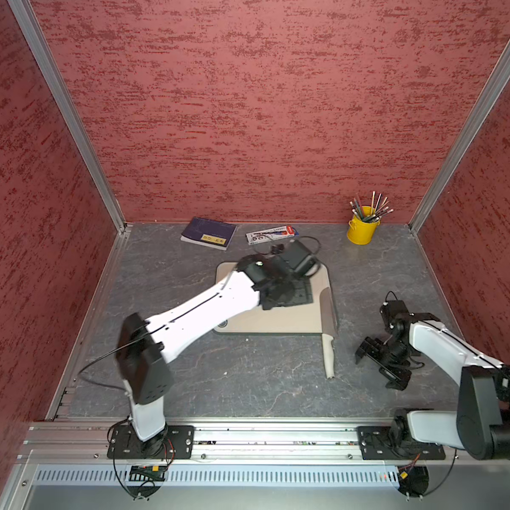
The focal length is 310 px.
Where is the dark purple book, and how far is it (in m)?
(211, 233), 1.184 m
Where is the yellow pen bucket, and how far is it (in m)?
(361, 233), 1.129 m
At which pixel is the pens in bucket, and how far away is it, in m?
(379, 206), 1.106 m
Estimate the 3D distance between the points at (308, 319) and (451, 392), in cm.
42.5
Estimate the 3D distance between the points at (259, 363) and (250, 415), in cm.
13.5
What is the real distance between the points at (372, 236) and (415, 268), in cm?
18.7
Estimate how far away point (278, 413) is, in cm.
80.2
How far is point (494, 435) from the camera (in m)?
0.429
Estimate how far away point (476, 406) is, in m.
0.437
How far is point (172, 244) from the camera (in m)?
1.170
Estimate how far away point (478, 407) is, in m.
0.432
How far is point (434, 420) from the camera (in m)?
0.576
